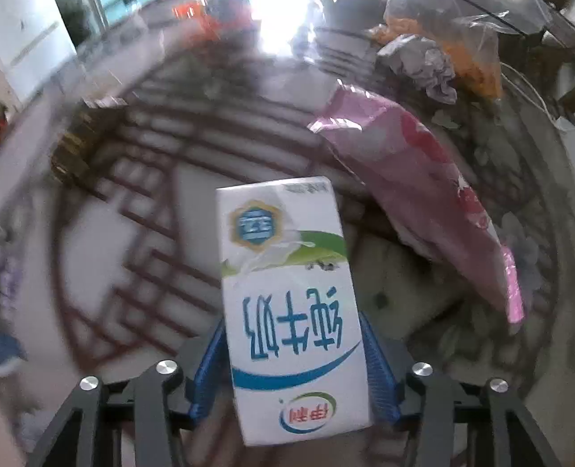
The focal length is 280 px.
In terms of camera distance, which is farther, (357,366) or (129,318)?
(129,318)

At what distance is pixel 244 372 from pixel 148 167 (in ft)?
0.49

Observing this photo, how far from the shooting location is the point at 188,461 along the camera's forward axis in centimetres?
10.1

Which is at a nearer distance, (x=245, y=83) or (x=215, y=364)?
(x=215, y=364)

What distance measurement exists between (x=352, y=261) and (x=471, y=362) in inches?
3.99

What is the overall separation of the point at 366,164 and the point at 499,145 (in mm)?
187

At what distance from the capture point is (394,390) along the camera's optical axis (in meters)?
0.07

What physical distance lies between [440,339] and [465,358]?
24 millimetres

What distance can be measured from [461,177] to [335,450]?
0.15 m

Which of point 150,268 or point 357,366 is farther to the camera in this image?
point 150,268

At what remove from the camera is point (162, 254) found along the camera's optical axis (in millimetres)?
146

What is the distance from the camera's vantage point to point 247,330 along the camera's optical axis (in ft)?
0.31

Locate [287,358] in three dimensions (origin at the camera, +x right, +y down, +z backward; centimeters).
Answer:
(0.0, 4.5, -9.2)

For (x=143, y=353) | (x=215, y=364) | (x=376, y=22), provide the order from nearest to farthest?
(x=215, y=364)
(x=143, y=353)
(x=376, y=22)

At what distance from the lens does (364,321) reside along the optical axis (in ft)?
0.33

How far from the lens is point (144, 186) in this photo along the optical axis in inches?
6.44

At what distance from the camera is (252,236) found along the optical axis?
110 millimetres

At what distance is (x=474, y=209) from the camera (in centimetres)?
11.0

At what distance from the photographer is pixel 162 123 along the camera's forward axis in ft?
0.61

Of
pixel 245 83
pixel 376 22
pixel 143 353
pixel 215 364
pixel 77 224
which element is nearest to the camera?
pixel 215 364

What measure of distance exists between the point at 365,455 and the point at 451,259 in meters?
0.12

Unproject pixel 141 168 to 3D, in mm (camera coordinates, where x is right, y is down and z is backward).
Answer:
(-102, -46, -169)

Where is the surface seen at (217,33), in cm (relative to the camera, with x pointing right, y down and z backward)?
(-7.2, -20.5, -21.8)
